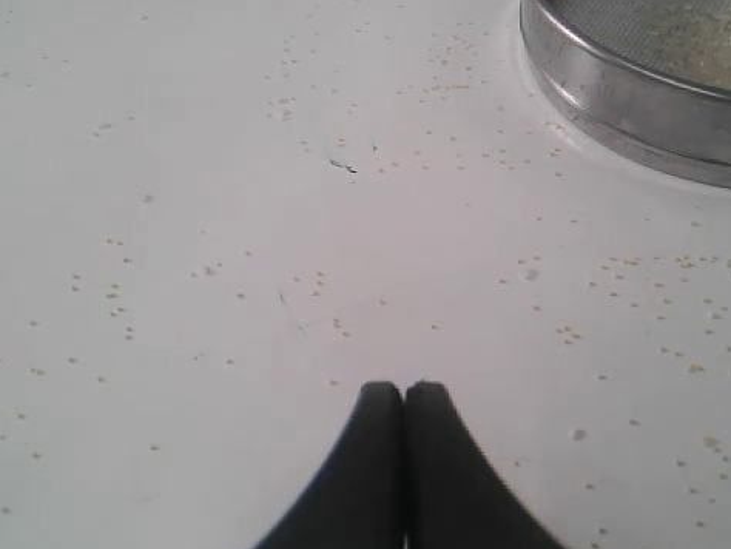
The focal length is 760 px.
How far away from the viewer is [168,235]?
0.304 m

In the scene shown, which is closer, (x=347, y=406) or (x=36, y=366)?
(x=347, y=406)

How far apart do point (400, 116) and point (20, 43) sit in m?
0.210

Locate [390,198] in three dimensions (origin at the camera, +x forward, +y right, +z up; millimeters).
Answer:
(305, 10, 31)

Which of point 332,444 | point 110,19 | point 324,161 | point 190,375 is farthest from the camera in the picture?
point 110,19

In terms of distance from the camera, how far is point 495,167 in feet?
1.017

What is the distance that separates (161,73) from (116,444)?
196 millimetres

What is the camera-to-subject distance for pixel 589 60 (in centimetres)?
28.0

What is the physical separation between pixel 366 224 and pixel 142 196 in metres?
0.096

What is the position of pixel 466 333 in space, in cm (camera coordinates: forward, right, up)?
(26.2, 3.5, -2.0)

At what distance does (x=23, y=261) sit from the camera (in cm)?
30.3

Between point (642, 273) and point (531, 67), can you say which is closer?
point (642, 273)

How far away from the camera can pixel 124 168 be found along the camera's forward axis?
0.331 meters

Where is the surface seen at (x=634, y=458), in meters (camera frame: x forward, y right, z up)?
(0.229, 0.081, -0.055)

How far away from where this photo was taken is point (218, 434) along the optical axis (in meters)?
0.249

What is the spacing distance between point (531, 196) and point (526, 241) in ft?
0.077

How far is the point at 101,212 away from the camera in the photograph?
0.316 meters

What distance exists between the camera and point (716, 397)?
0.239 meters

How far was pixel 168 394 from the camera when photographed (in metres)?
0.260

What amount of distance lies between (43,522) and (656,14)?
1.070 ft

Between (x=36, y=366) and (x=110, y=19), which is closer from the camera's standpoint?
(x=36, y=366)

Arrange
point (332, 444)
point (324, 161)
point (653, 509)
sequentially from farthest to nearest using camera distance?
point (324, 161) > point (332, 444) > point (653, 509)

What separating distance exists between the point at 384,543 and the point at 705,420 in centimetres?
19.0
